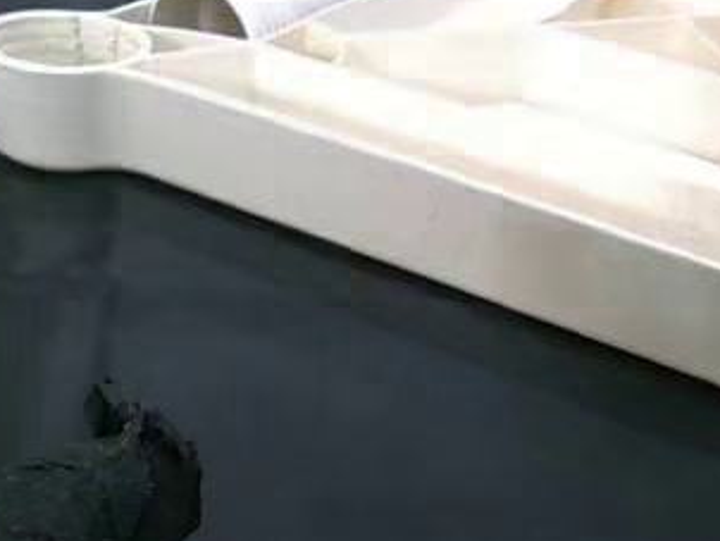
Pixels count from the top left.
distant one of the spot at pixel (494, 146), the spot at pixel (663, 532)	the spot at pixel (494, 146)
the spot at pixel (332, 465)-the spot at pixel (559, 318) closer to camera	the spot at pixel (332, 465)
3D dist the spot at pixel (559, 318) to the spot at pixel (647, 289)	2.8 centimetres
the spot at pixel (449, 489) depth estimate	21.1 centimetres
